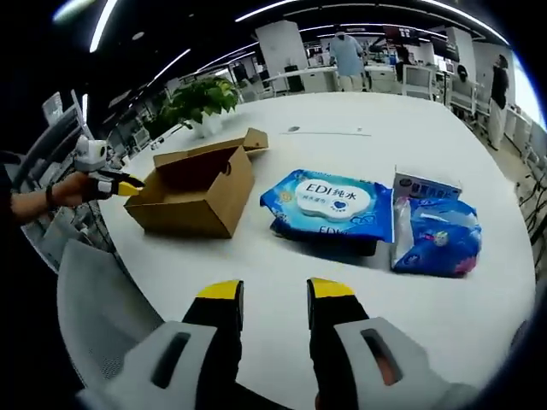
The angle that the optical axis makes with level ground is 42 deg.
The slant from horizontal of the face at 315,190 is 6 deg.
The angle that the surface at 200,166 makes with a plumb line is 6 deg.
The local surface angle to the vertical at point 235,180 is 0 deg.
